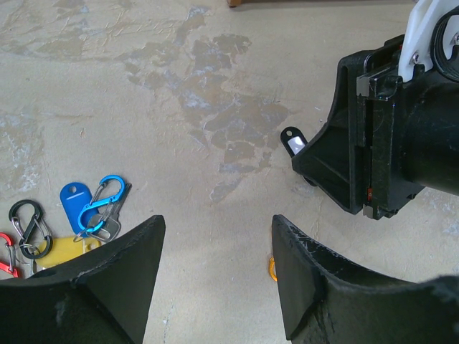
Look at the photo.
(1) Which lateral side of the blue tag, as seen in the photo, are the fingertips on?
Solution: right
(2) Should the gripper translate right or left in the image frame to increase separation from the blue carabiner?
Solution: right
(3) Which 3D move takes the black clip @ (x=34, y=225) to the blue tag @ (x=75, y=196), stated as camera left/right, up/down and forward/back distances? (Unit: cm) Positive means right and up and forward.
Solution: [3, 2, 1]
